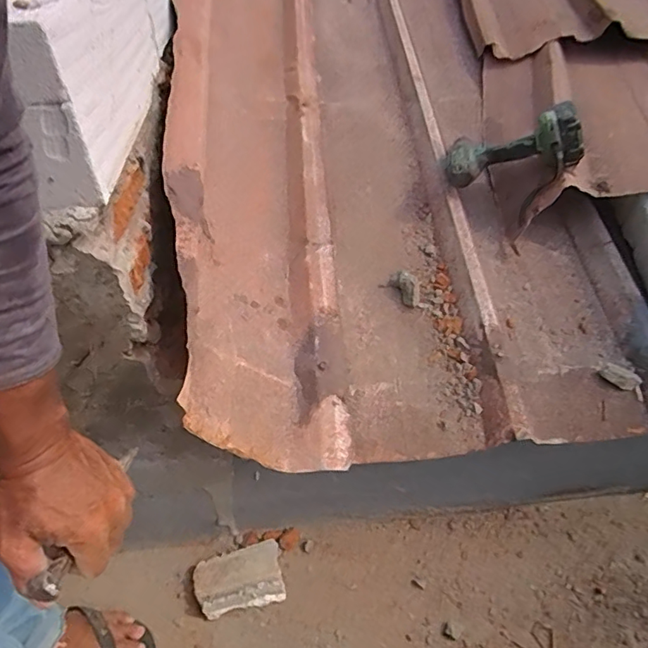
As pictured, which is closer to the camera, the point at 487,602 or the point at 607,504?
the point at 487,602

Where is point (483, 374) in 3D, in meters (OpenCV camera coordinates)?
(0.230, 0.073, 0.732)

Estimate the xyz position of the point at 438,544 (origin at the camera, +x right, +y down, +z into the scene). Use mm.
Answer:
(188, 364, 837)

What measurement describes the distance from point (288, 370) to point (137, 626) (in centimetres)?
42.5

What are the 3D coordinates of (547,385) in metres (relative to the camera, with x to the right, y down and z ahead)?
(0.334, 0.091, 0.756)

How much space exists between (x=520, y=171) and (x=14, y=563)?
2.989 feet

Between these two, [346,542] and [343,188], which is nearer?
[346,542]

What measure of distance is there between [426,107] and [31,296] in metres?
0.966

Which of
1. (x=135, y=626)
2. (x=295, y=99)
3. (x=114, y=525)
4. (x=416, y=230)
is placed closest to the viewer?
(x=114, y=525)

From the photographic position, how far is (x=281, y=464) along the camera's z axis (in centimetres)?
64.7

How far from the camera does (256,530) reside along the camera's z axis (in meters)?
0.824

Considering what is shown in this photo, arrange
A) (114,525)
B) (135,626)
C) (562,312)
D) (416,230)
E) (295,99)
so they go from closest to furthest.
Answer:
(114,525) < (135,626) < (562,312) < (416,230) < (295,99)

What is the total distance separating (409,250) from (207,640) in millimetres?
688

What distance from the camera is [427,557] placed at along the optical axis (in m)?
0.823

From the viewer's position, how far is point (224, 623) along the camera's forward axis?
74.9 centimetres

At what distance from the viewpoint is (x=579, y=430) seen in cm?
71.6

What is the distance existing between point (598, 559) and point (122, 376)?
790 millimetres

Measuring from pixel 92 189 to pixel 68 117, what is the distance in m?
0.070

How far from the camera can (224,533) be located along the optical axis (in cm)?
81.7

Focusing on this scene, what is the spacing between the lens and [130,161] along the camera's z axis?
61.7 centimetres

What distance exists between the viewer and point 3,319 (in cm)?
33.4

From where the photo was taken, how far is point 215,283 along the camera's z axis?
0.730m

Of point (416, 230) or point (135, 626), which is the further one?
point (416, 230)
